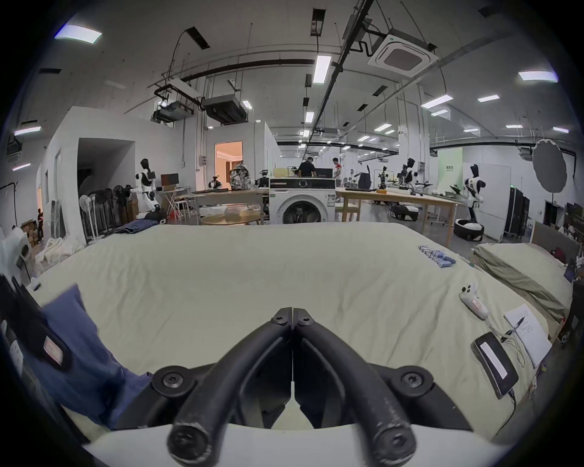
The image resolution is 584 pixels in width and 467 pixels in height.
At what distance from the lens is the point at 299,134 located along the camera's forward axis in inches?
314.87

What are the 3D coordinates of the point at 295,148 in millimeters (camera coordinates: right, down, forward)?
(166, -4174, 7809)

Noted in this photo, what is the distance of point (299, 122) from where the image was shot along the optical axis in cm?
778.8

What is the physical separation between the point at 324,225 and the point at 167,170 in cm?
599.4

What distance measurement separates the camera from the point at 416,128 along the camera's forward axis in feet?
14.997

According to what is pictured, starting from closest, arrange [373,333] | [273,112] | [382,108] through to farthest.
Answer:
[373,333] < [382,108] < [273,112]

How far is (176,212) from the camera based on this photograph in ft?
12.761

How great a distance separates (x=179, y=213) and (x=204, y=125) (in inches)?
152.86

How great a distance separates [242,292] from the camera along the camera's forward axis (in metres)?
0.405

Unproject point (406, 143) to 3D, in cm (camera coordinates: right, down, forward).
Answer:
(424.8, -331.2, 491.4)

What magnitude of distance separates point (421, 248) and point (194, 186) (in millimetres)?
6436

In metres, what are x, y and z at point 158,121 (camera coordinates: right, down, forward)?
(-4.602, -3.849, 3.922)

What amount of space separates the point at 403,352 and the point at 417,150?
719.5 cm

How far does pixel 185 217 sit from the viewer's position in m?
3.963

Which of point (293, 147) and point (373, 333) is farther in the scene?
point (293, 147)

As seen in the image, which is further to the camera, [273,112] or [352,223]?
[273,112]

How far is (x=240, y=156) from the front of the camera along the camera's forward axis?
611.0 cm

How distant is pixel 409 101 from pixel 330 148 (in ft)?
14.123

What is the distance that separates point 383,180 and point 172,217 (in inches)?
275.46

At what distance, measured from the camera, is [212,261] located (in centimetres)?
55.4

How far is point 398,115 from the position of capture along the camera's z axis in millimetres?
5164

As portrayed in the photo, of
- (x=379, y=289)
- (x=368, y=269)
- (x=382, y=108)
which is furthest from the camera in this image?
(x=382, y=108)

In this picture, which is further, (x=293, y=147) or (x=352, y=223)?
(x=293, y=147)
